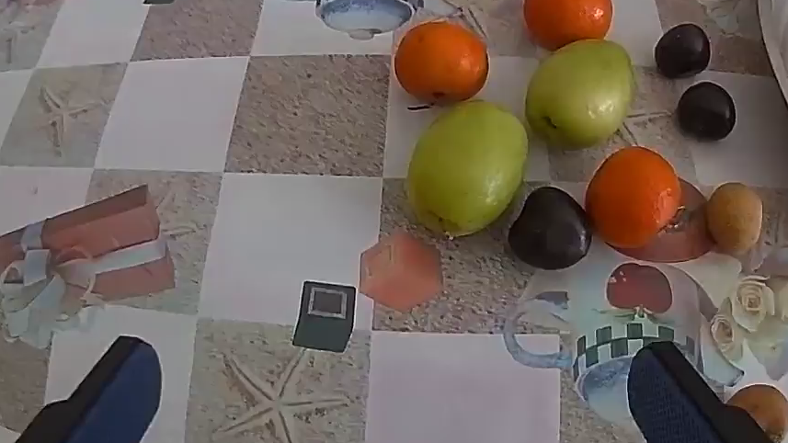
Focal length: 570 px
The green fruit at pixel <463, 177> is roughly 37 mm across.
